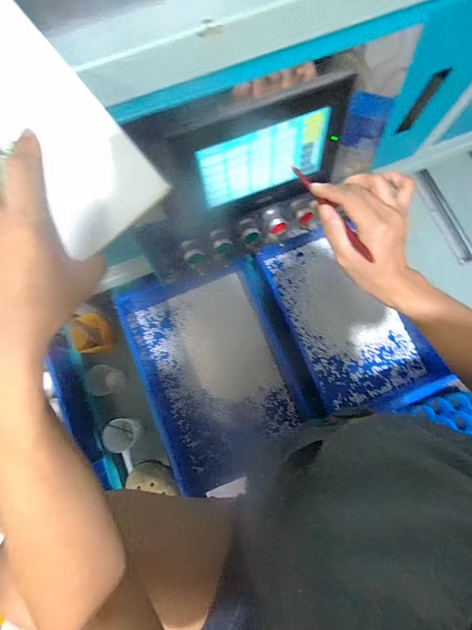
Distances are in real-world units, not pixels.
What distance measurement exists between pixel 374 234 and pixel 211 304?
0.476m

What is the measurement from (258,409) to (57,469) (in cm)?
51.2

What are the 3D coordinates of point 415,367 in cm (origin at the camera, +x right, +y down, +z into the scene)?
(39.1, 11.4, 71.1)

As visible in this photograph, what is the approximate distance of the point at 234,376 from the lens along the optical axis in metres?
0.715

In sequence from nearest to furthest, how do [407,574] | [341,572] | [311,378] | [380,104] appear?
1. [407,574]
2. [341,572]
3. [380,104]
4. [311,378]

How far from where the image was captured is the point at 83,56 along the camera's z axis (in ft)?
0.809

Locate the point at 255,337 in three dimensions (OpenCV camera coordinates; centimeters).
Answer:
(4.4, 5.0, 72.5)

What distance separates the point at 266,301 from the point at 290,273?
9.0 centimetres

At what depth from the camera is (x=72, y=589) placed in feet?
0.723

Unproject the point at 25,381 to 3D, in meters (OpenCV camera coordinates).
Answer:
(-0.132, 0.041, 0.204)

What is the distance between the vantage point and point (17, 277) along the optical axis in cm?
20.8

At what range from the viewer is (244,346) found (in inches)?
28.65

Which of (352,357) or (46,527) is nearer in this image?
(46,527)

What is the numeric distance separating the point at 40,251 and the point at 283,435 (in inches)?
23.09

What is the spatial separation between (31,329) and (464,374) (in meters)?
0.420

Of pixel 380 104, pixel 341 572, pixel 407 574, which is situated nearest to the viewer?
pixel 407 574

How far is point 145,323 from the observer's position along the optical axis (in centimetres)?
73.3

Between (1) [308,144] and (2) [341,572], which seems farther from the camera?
(1) [308,144]

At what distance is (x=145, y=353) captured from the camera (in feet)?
2.345

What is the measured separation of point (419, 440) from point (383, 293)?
14.6 cm

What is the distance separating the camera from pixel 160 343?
0.727 m

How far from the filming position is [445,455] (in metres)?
0.256
